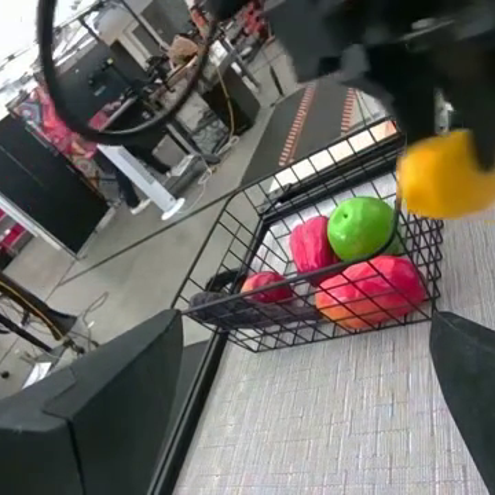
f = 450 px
If the photo were rotated a quarter turn clockwise, would the yellow lemon end up nearer the top or bottom? bottom
If the gripper was sweeping rightward in the camera view to line up with the yellow lemon and stopped now, which describes its error, overshot or stopped short? stopped short
If a sensor reports each object's distance from the lens in meters, which reading would be lower, the green apple or the yellow lemon? the yellow lemon
